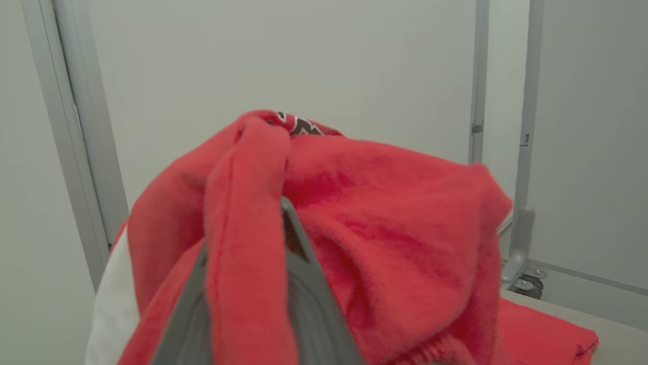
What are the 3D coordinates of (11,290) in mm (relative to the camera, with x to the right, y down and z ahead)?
(-355, 125, 360)

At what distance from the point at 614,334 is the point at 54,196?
2.274 ft

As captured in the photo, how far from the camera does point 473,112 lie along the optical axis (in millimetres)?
1053

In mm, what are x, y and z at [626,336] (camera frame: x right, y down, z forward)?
(361, 185, 482)

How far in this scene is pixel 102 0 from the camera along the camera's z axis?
15.29 inches

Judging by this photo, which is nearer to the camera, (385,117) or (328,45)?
(328,45)

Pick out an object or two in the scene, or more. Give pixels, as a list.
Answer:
- garment (384, 224)

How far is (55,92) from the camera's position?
1.213 feet

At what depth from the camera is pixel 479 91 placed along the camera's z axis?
41.09 inches

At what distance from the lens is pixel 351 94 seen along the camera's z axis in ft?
2.351

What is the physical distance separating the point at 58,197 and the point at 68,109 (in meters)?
0.103

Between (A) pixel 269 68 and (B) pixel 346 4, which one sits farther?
(B) pixel 346 4

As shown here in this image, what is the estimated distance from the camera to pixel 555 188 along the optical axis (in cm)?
96.2

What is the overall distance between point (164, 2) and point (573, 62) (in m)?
0.863

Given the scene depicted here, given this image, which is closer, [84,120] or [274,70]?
[84,120]

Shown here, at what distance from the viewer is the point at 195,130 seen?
0.499 m

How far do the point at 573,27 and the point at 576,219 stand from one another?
436 mm

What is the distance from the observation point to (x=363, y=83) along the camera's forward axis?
73.4 centimetres
